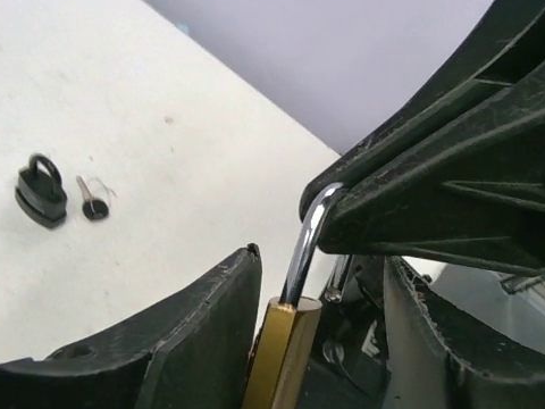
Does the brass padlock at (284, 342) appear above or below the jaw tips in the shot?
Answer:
below
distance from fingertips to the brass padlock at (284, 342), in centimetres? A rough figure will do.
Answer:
3 cm
